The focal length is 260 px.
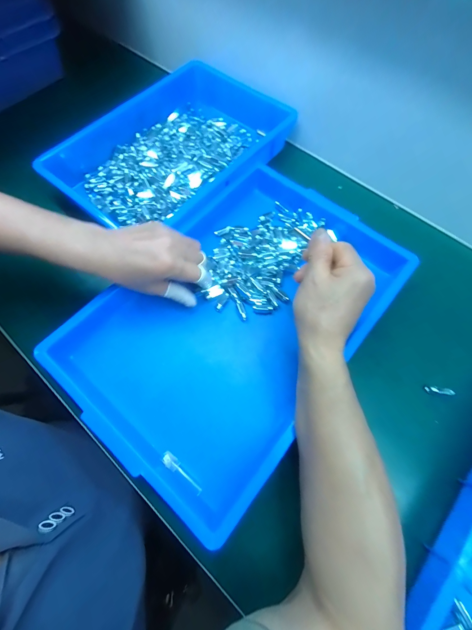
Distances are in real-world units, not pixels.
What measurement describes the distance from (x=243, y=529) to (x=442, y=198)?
0.611 m

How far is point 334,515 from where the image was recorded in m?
0.221

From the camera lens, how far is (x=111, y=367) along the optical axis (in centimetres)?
33.1

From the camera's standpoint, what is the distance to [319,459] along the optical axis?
24.0cm

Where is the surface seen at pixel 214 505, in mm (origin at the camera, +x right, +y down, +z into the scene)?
(-22, 189, 256)

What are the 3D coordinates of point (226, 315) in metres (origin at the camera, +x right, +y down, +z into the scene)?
(-0.014, 0.001, 0.366)

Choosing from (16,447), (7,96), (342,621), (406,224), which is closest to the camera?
(342,621)

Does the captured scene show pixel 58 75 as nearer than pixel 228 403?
No

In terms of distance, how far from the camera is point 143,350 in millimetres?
343

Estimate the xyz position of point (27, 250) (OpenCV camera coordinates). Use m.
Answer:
(-0.230, -0.071, 0.283)

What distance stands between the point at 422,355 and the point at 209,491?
0.322 meters

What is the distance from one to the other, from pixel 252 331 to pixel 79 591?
0.282 m

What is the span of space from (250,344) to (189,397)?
10.5 centimetres

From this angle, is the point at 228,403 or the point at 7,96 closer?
the point at 228,403

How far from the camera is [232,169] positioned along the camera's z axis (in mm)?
389

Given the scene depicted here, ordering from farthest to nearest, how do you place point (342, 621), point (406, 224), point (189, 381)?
point (406, 224)
point (189, 381)
point (342, 621)

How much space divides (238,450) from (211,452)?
32 mm

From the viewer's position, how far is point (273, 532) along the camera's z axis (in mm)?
266

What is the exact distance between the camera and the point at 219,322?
0.363 metres

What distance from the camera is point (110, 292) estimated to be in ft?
1.077

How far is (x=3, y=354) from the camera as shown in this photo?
452 millimetres

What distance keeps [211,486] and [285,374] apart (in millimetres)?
147

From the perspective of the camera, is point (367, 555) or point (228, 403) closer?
point (367, 555)
